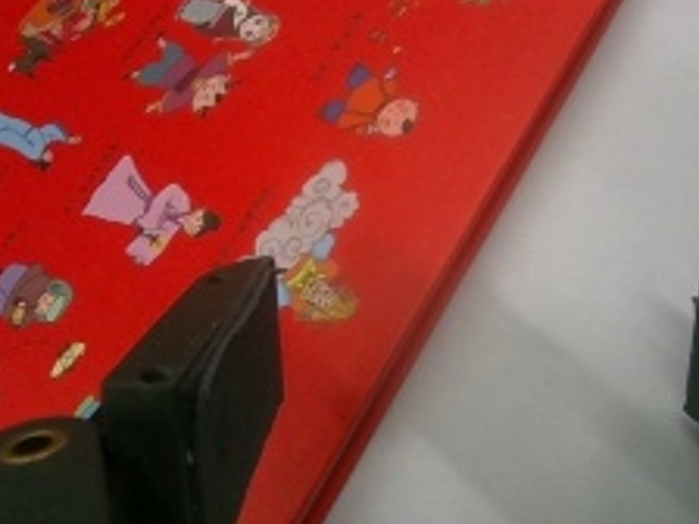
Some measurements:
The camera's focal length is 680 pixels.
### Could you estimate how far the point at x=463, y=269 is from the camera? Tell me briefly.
Approximately 12.5 centimeters.

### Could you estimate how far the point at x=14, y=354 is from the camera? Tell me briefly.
Approximately 15.1 centimeters.

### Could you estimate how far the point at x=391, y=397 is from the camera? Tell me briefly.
Approximately 12.2 centimeters.

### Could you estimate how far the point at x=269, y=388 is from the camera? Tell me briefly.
Approximately 9.1 centimeters.

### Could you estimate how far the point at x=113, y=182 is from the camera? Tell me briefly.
Approximately 16.0 centimeters.

